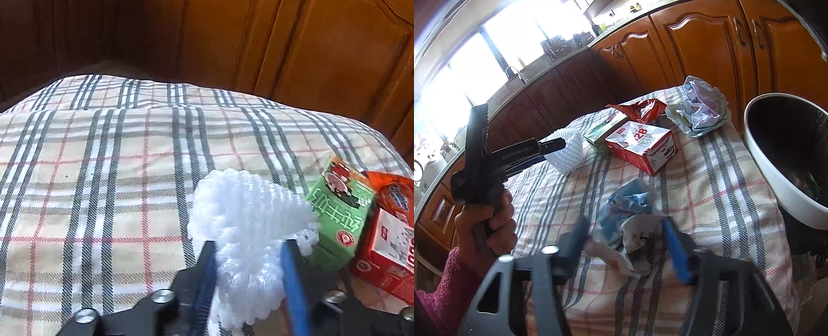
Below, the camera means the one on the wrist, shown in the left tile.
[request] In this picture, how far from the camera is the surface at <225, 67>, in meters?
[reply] 0.894 meters
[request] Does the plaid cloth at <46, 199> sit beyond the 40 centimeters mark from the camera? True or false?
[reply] false
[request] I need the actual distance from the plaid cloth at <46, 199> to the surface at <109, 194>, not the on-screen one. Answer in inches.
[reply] 2.0 inches
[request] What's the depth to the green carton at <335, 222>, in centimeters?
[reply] 15.4 centimeters
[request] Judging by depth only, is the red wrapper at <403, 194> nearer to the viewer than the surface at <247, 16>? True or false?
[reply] true
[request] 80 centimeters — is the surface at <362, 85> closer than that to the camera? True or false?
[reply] true
